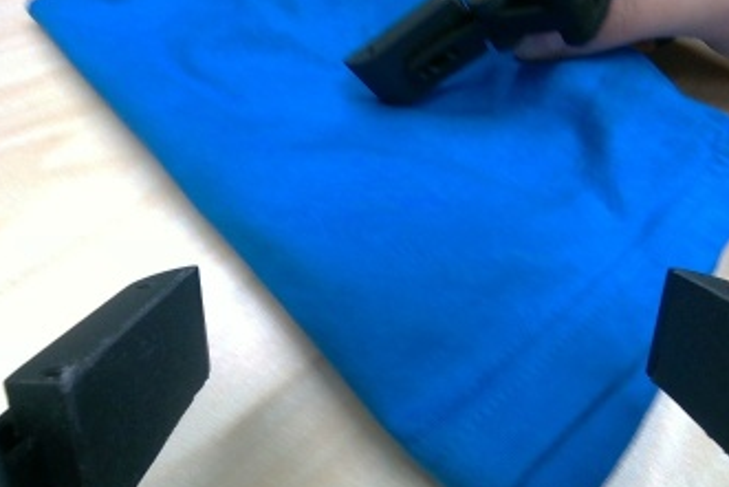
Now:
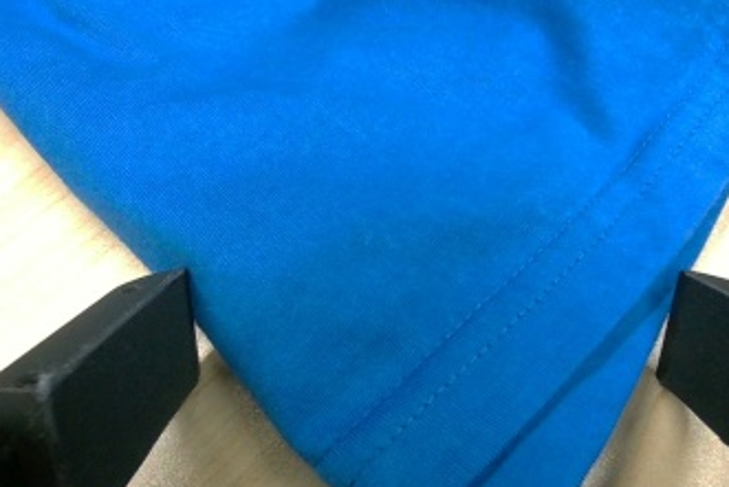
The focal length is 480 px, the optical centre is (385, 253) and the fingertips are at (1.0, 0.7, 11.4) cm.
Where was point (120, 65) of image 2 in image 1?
[240, 116]
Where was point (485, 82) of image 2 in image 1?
[531, 166]
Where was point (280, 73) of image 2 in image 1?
[366, 136]
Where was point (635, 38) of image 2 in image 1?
[645, 144]
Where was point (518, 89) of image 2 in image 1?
[552, 172]
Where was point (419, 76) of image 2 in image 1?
[480, 155]
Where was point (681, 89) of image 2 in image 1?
[680, 185]
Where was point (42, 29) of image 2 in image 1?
[174, 80]
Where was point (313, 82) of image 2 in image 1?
[392, 146]
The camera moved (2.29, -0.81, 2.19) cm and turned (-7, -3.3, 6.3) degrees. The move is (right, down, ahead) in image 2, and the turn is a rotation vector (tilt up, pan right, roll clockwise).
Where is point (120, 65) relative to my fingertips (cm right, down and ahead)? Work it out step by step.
In image 1: (240, 116)
Lens distortion: small
With the camera's turn undone = (240, 116) rotated by (7, 3.3, -6.3) degrees = (247, 69)
Disparity in x = 247 − 120 = 127 px
Pixels from centre = 247 − 385 = -138 px
Depth = (focal length × move right − pixels from centre × move ahead) ÷ disparity = (480 × 2.29 − (-138) × 2.19) ÷ 127 = (1099.2 − (-302.22)) ÷ 127 = 1401.42 ÷ 127 = 11.0 cm
Right of the camera = (x − centre x) × depth ÷ focal length = (120 − 385) × 11.0 ÷ 480 = -6.1 cm
Down from the camera = (y − centre y) × depth ÷ focal length = (65 − 253) × 11.0 ÷ 480 = -4.3 cm
From the fingertips = (right, down, depth) − fingertips = (-6.1, -4.3, 11.0) − (1.0, 0.7, 11.4) = (-7.1, -5.0, -0.4) cm
Between the fingers? no
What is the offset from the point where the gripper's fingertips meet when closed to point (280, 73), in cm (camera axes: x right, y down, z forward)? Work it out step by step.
In image 1: (366, 136)
Lens distortion: small
With the camera's turn undone = (366, 136) rotated by (7, 3.3, -6.3) degrees = (377, 73)
Disparity in x = 377 − 280 = 97 px
Pixels from centre = 377 − 385 = -8 px
Depth = (focal length × move right − pixels from centre × move ahead) ÷ disparity = (480 × 2.29 − (-8) × 2.19) ÷ 97 = (1099.2 − (-17.52)) ÷ 97 = 1116.72 ÷ 97 = 11.5 cm
Right of the camera = (x − centre x) × depth ÷ focal length = (280 − 385) × 11.5 ÷ 480 = -2.5 cm
Down from the camera = (y − centre y) × depth ÷ focal length = (73 − 253) × 11.5 ÷ 480 = -4.3 cm
From the fingertips = (right, down, depth) − fingertips = (-2.5, -4.3, 11.5) − (1.0, 0.7, 11.4) = (-3.5, -5.0, 0.1) cm
Between the fingers? no
